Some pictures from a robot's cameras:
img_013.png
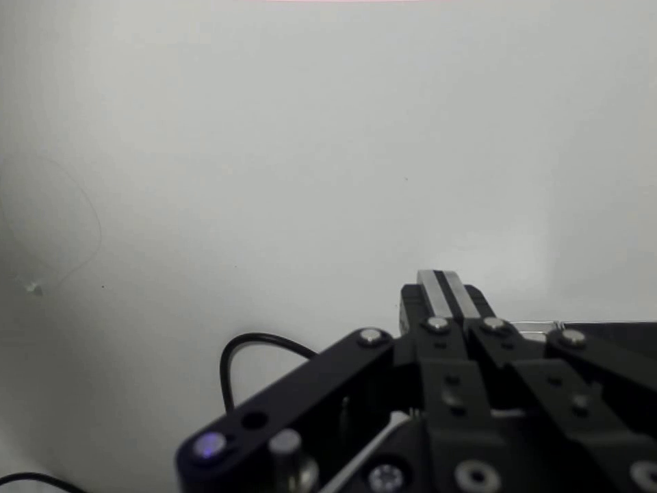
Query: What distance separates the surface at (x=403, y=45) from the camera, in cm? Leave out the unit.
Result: 25.5
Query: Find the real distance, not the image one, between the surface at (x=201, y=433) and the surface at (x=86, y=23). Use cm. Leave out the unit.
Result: 28.9
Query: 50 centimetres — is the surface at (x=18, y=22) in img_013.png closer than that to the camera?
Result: yes
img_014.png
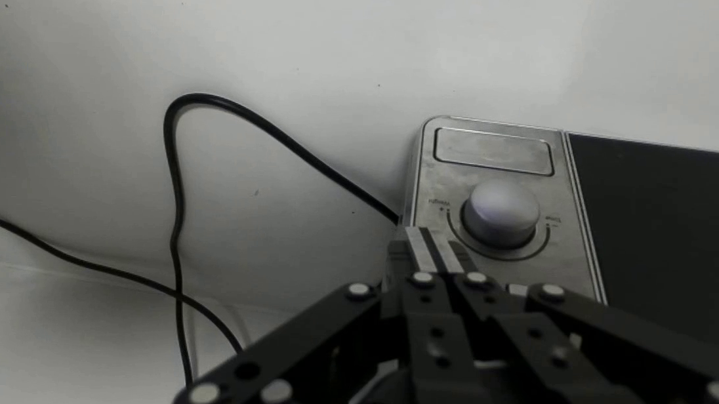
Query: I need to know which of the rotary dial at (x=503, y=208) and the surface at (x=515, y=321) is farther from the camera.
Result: rotary dial at (x=503, y=208)
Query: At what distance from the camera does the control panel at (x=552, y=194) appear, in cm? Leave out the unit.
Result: 22.2
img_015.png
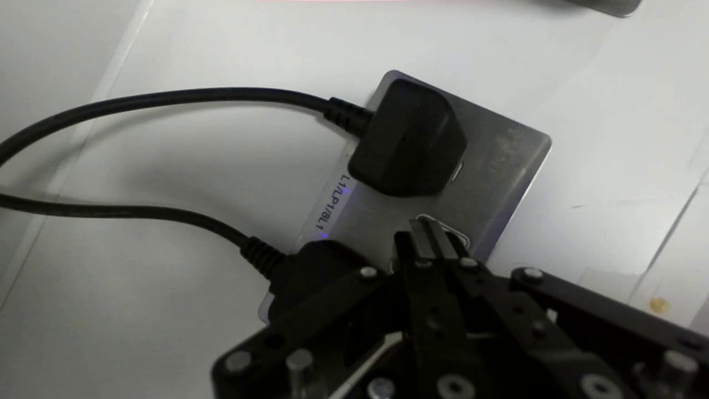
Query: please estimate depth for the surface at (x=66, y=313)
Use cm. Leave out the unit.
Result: 24.0
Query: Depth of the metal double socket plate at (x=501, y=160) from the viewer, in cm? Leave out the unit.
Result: 17.3
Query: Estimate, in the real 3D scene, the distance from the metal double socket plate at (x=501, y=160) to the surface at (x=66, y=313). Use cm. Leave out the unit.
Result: 27.2
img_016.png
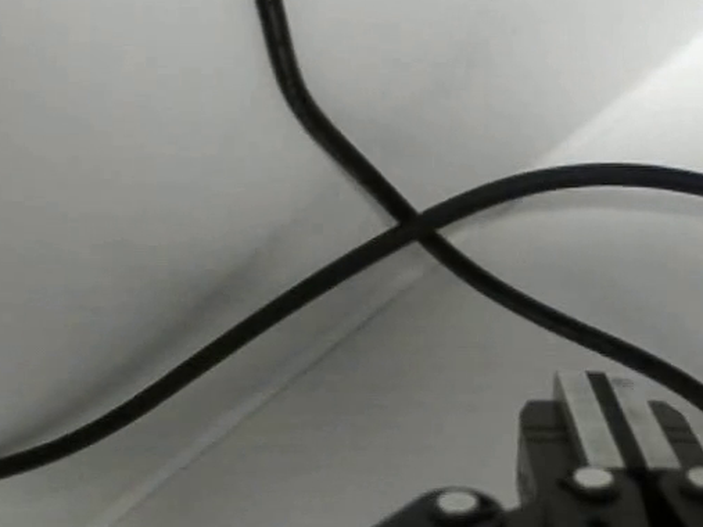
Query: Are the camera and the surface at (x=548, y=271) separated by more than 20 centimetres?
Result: yes
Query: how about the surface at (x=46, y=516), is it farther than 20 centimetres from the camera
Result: yes
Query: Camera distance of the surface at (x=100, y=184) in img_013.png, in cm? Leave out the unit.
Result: 33.7
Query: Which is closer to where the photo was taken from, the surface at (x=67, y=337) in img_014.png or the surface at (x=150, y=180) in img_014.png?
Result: surface at (x=150, y=180) in img_014.png
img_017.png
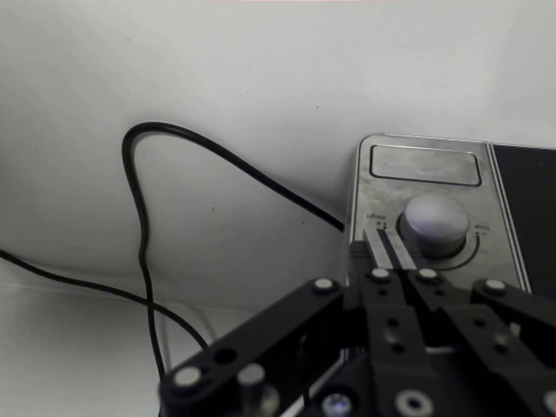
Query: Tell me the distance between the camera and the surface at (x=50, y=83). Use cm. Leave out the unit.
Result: 28.0
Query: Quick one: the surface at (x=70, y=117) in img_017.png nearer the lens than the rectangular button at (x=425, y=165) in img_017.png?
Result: no
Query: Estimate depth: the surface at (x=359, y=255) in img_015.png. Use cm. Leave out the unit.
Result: 18.8
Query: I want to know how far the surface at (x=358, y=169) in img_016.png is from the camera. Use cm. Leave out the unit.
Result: 30.1
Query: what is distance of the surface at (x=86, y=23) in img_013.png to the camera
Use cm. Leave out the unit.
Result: 28.8
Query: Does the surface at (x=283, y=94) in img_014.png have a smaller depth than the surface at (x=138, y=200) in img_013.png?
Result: yes
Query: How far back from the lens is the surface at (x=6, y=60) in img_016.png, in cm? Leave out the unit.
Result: 23.3
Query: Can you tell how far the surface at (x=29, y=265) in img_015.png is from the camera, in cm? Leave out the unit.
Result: 24.9
